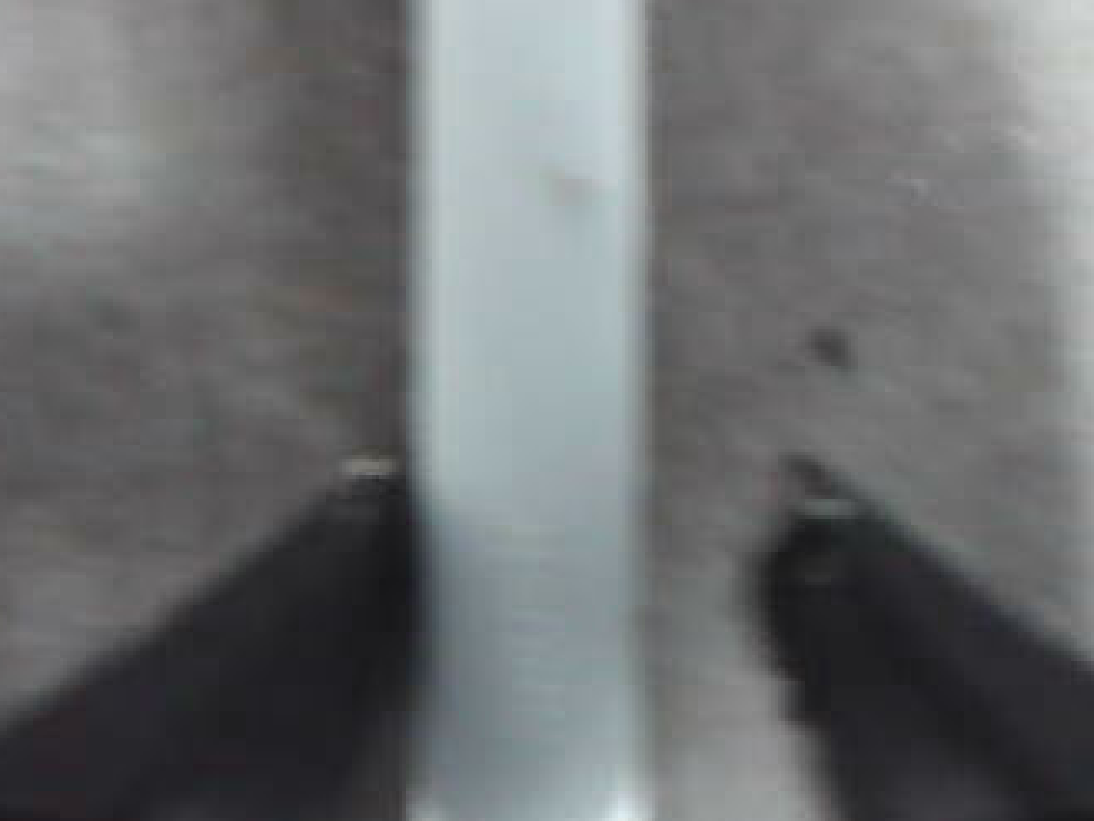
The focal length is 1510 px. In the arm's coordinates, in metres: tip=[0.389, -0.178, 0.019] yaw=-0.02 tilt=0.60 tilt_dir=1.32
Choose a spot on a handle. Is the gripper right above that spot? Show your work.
Handle: pixel (530, 177)
Spot straight below the gripper: (589, 513)
Gap right in the image ≈ -0.007 m
Gap up in the image ≈ 0.028 m
Image right, in the arm's axes = (cos(yaw), sin(yaw)) = (cos(-0.02), sin(-0.02)) = (1.000, -0.020)
Image up, in the arm's axes = (-sin(yaw), cos(yaw)) = (0.020, 1.000)
Move = gap right · image right + gap up · image up = -0.007 · (1.000, -0.020) + 0.028 · (0.020, 1.000) = (-0.006, 0.028) m
Target = tip + move = (0.389, -0.178) + (-0.006, 0.028) = (0.383, -0.150) m
Length of the move = √((-0.006)² + 0.028²) = 0.029 m
Lined up (within 0.02 m)? 0.029 ≥ 0.02, so no
